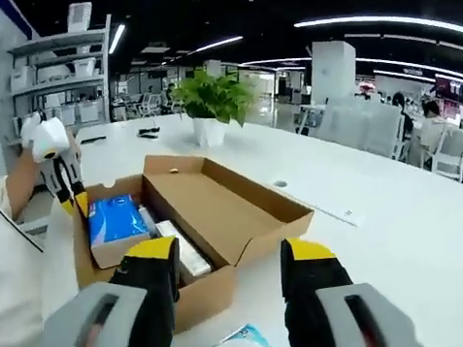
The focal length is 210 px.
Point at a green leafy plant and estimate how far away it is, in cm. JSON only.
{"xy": [208, 96], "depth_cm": 81.6}
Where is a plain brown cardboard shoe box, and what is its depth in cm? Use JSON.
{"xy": [238, 221], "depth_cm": 29.5}
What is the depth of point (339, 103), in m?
1.009
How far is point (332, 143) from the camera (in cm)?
96.2
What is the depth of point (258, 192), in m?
0.367
